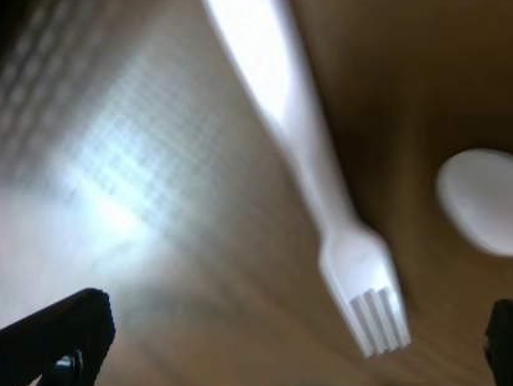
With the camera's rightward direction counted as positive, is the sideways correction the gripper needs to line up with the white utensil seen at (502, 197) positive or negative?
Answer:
Positive.
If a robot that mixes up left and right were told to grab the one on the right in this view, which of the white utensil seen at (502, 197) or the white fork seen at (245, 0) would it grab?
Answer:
The white fork.
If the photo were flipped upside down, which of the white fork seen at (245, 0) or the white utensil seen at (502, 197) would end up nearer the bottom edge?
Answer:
The white fork.
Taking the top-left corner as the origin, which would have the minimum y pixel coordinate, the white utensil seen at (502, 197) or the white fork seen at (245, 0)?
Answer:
The white fork.
